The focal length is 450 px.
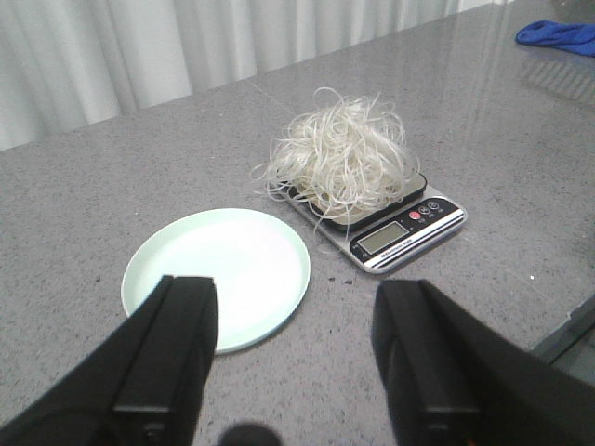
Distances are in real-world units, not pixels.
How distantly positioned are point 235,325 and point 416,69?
0.621 metres

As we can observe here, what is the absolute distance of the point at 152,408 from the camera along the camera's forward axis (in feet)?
0.242

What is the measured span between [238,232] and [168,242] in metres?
0.076

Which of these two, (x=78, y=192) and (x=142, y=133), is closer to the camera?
(x=78, y=192)

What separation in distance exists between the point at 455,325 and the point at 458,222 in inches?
16.84

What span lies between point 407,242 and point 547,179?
0.235m

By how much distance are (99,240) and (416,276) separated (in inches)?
13.89

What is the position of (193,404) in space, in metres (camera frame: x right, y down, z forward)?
(-0.021, 0.040, 0.091)

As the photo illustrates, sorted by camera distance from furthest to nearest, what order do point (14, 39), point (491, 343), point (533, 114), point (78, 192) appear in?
point (533, 114)
point (14, 39)
point (78, 192)
point (491, 343)

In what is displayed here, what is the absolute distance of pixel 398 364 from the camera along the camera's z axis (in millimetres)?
93

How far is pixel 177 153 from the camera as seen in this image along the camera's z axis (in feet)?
2.154

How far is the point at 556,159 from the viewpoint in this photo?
23.92 inches

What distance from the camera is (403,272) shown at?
1.534 feet

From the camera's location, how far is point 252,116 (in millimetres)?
732

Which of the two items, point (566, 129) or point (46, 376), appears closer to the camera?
point (46, 376)

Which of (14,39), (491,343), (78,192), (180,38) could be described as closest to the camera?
(491,343)

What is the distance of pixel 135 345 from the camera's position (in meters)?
0.085

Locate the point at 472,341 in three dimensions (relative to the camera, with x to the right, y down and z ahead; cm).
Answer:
(3.2, 2.5, 8.3)

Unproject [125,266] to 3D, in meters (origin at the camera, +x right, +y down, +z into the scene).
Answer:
(-0.184, 0.068, 0.489)

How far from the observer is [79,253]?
1.667ft

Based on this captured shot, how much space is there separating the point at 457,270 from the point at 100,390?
17.32 inches

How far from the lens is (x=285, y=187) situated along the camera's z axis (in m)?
0.554

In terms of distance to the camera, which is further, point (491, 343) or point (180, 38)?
point (180, 38)
